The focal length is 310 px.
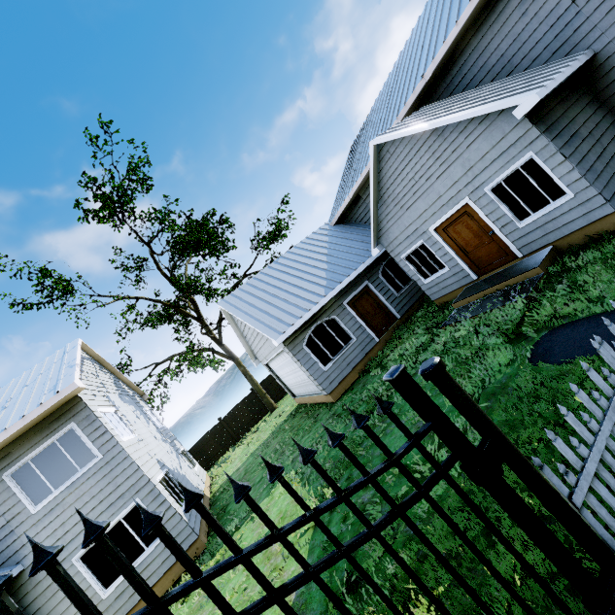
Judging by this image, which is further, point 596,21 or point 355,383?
point 355,383

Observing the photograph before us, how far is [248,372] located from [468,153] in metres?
19.0

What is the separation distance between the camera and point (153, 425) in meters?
15.9

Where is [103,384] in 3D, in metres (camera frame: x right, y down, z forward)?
(-8.71, 3.28, 13.30)

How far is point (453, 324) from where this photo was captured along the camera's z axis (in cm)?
897

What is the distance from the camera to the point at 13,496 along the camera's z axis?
8.54m

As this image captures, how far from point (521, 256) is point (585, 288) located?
2794mm

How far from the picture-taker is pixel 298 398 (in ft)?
54.2

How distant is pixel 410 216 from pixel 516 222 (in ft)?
10.3

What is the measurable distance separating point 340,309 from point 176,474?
31.0ft

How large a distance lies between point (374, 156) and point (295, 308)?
6.18m

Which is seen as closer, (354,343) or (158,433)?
(354,343)

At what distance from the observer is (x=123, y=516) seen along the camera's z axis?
358 inches

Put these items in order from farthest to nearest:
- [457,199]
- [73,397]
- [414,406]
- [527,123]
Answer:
[73,397] > [457,199] > [527,123] > [414,406]

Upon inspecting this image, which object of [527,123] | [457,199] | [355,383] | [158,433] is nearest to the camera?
[527,123]

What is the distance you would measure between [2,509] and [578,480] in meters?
12.6

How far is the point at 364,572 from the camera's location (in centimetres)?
181

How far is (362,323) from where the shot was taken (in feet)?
43.9

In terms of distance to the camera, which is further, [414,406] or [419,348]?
[419,348]

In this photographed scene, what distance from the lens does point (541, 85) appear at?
6.29 metres

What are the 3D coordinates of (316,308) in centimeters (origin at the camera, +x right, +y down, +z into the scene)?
(36, 4, 1247)

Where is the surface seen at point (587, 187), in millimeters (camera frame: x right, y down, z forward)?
(6013, -2567, 6665)

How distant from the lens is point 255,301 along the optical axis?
14.1m
